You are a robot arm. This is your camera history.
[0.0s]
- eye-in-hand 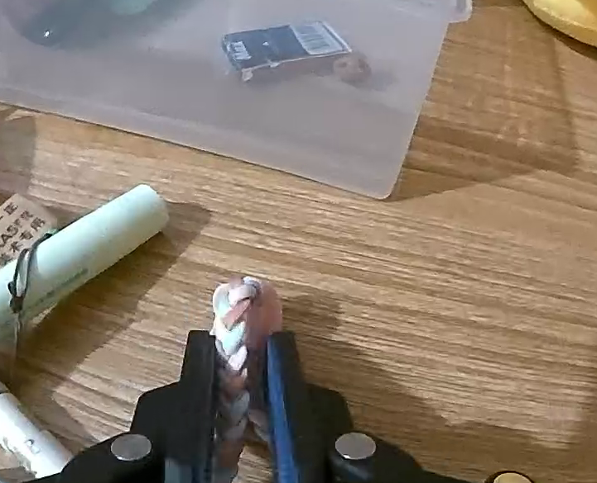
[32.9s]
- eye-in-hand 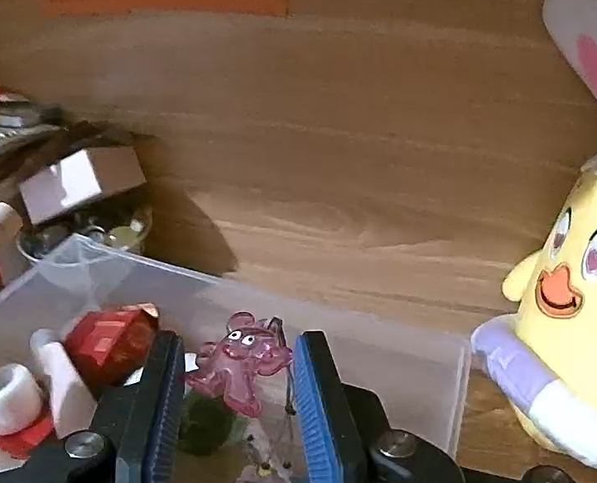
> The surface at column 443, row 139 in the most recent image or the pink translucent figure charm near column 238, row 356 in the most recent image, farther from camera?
surface at column 443, row 139 in the most recent image
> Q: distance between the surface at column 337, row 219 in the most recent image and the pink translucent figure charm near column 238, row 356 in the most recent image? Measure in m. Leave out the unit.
0.264
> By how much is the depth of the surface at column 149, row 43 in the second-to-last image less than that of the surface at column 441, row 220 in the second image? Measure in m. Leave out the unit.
0.226
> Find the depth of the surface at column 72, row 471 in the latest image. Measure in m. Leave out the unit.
0.067
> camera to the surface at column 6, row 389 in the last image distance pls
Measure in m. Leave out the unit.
0.229
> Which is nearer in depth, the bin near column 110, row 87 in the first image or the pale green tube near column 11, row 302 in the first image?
pale green tube
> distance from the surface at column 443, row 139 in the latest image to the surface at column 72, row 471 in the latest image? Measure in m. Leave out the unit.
0.317
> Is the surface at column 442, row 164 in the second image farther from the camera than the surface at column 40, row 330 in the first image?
yes
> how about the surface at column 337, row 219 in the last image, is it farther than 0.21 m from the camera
yes
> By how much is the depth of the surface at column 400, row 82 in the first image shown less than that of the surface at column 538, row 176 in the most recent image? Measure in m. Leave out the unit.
0.201
